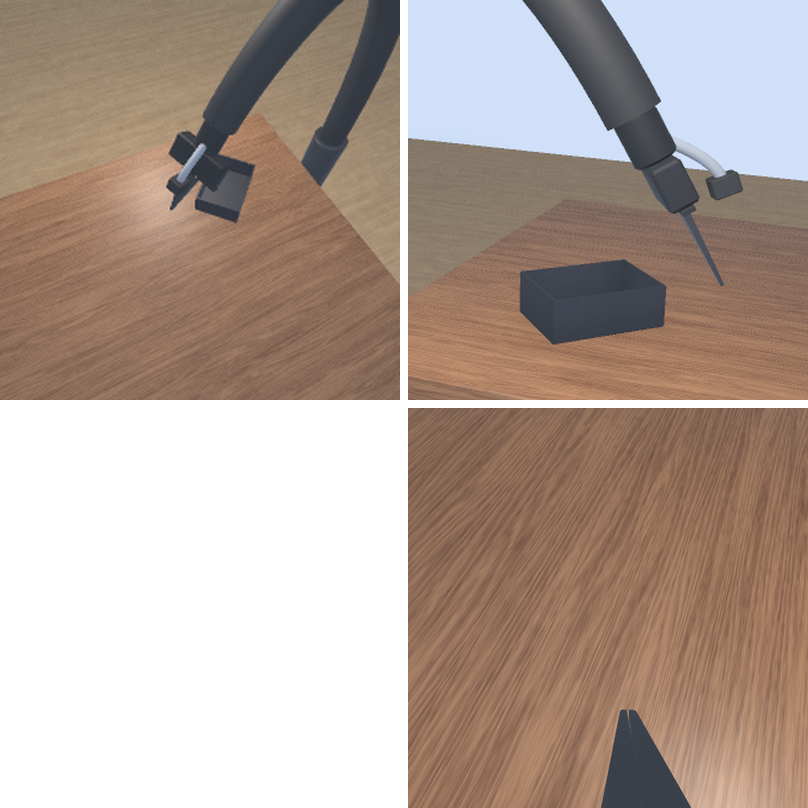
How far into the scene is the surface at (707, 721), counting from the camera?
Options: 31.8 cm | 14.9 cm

14.9 cm

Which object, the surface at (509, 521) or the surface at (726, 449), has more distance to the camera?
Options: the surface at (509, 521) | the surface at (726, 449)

the surface at (726, 449)

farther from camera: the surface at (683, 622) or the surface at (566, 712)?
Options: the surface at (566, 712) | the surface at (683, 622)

the surface at (683, 622)

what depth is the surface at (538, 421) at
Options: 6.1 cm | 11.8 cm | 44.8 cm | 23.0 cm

23.0 cm

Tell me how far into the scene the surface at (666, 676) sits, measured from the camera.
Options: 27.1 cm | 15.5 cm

15.5 cm

